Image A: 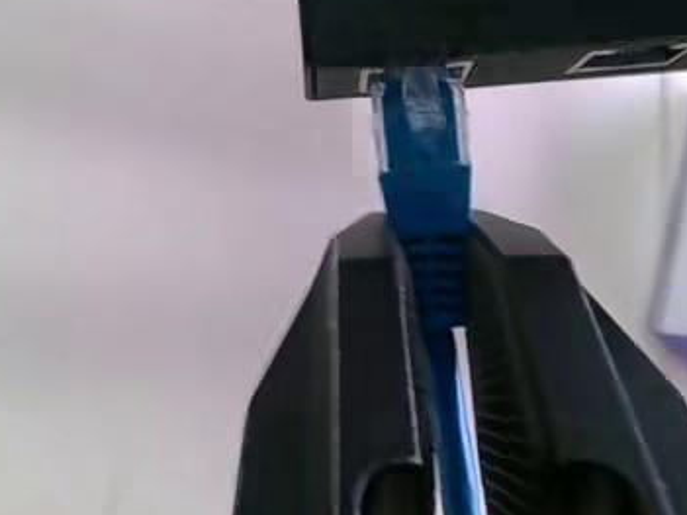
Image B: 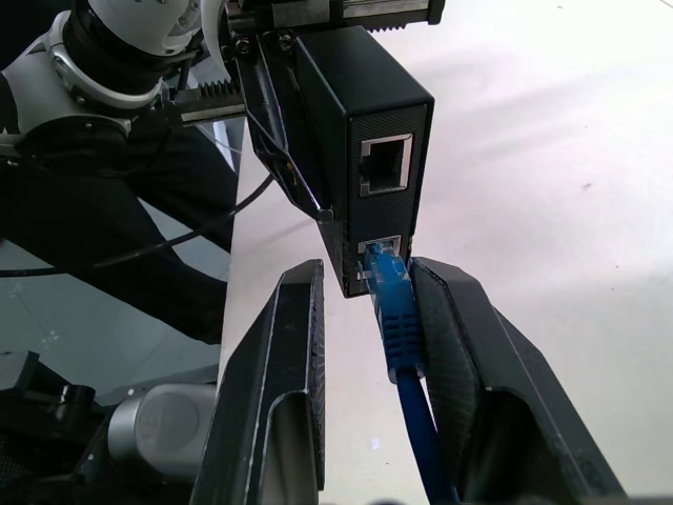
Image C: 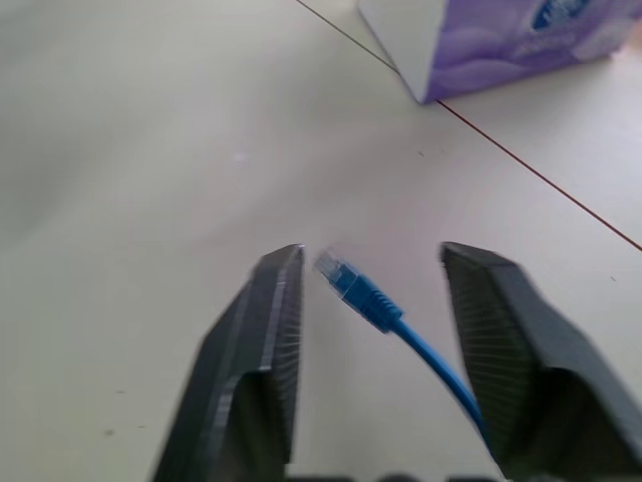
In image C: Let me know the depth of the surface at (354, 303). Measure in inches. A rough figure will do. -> 4in
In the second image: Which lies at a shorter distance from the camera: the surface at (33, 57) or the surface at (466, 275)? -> The surface at (466, 275)
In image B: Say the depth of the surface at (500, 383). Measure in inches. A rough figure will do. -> 2in
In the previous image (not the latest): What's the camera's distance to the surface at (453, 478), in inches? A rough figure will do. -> 3in
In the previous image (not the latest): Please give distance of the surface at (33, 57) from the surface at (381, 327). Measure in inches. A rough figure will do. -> 10in
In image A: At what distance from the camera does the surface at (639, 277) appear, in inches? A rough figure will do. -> 9in
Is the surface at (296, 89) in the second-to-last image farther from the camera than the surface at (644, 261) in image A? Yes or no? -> No
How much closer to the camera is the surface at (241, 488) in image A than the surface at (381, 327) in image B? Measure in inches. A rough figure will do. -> 1in
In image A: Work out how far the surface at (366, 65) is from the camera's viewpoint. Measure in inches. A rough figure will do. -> 3in
